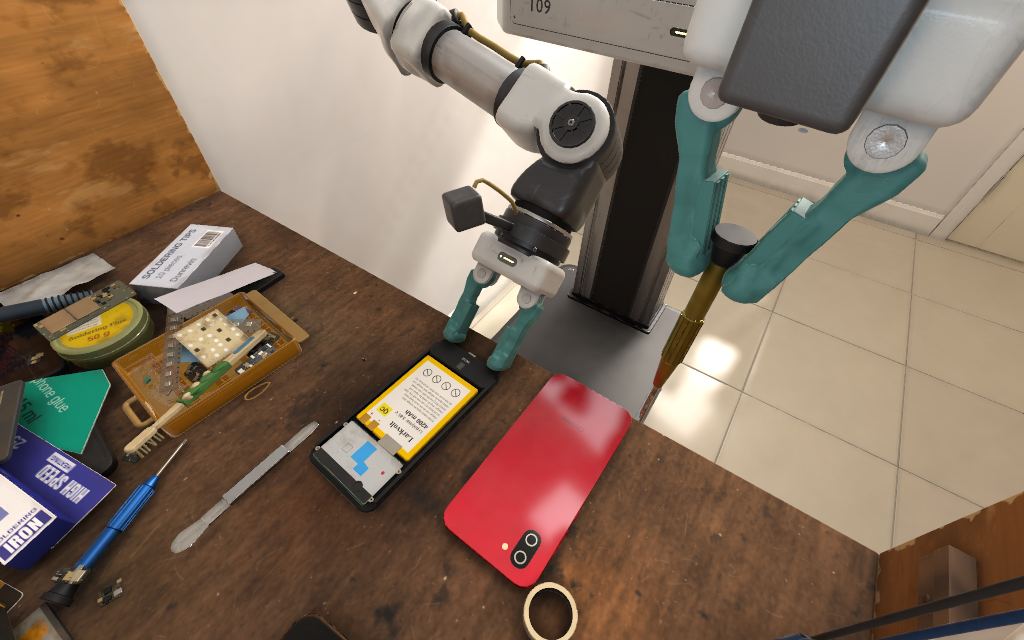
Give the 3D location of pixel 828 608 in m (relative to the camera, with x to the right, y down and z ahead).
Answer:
(0.201, 0.183, 0.277)

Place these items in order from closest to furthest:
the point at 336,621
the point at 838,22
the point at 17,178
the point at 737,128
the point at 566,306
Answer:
the point at 838,22
the point at 336,621
the point at 17,178
the point at 566,306
the point at 737,128

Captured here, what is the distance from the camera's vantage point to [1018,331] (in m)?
1.488

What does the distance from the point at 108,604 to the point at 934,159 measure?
2.504 meters

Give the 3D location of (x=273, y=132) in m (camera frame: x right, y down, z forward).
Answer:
(-0.359, -0.283, 0.658)

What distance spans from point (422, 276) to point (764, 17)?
108.1 cm

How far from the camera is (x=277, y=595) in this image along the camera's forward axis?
0.274m

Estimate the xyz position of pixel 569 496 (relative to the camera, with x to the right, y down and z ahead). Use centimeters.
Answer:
(4.1, 12.7, 31.3)

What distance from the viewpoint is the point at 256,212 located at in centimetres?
55.2

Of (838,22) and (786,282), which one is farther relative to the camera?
(786,282)

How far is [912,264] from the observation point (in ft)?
5.644

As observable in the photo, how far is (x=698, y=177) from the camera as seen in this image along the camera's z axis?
161mm

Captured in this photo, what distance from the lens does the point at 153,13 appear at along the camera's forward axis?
0.489 m

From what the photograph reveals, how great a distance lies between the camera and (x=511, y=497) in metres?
0.312

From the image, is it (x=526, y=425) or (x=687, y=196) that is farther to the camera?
(x=526, y=425)

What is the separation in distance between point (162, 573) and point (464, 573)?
0.637 feet

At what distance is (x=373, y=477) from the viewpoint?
0.320 meters

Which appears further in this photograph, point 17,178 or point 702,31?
point 17,178

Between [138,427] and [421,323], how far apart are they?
23.1cm

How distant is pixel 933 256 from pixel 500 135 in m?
1.846

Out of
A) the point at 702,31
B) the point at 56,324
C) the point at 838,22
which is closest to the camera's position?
the point at 838,22

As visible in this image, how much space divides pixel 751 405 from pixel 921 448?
0.438 meters

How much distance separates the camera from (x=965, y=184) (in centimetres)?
169.2
